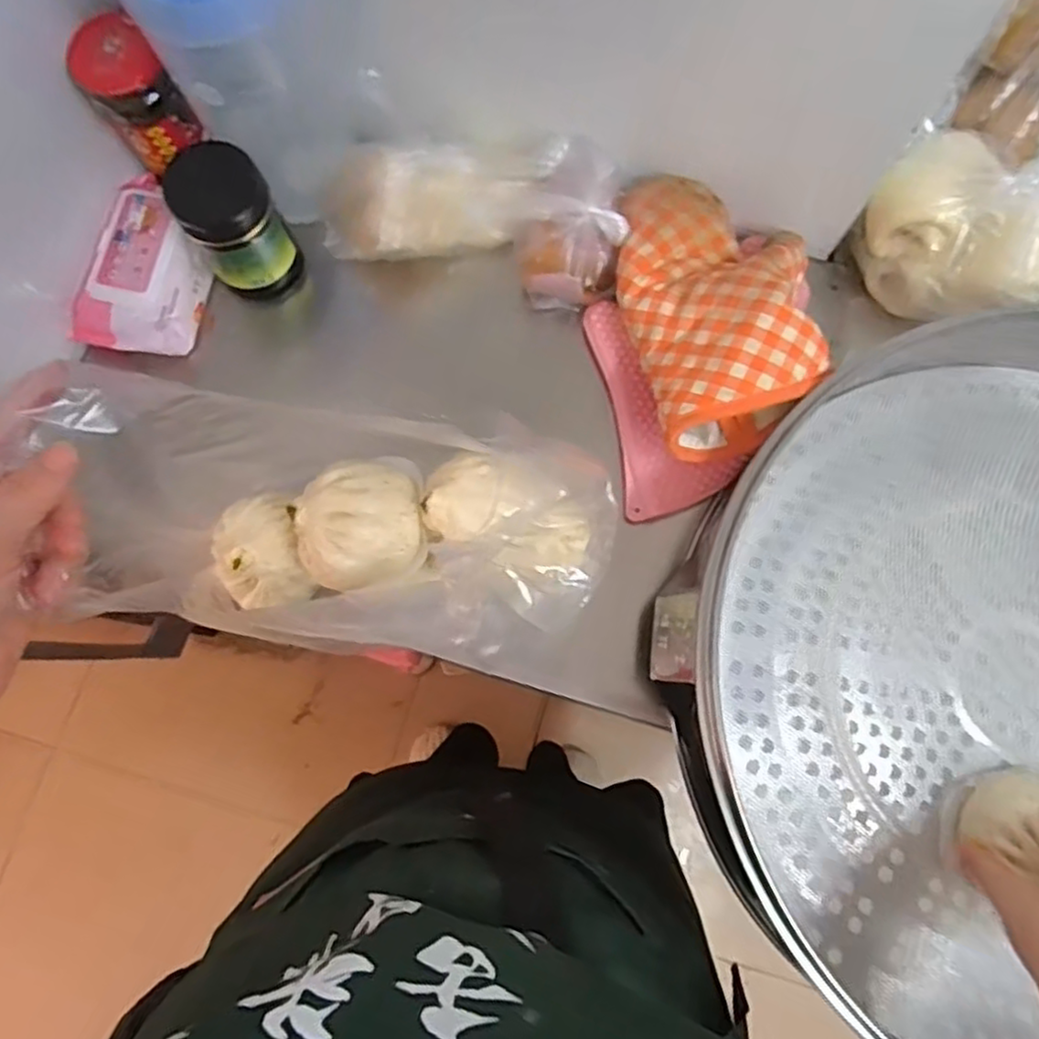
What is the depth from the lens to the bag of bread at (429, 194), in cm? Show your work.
Edges: (322, 202), (544, 198)
True size across the view ≈ 17.7 cm
Size in the image = √((544 - 322)² + (202 - 198)²) = 222 px
Focal length ≈ 700 px
Depth = focal length × true size / size in the image = 700 × 17.7 / 222 = 55.8 cm
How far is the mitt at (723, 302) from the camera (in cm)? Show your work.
Edges: (675, 175), (743, 455)
True size across the view ≈ 21.1 cm
Size in the image = √((743 - 675)² + (455 - 175)²) = 288 px
Depth = focal length × true size / size in the image = 700 × 21.1 / 288 = 51.3 cm
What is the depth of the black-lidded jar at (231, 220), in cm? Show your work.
Edges: (186, 147), (285, 294)
True size across the view ≈ 14.3 cm
Size in the image = √((285 - 186)² + (294 - 147)²) = 177 px
Depth = focal length × true size / size in the image = 700 × 14.3 / 177 = 56.6 cm
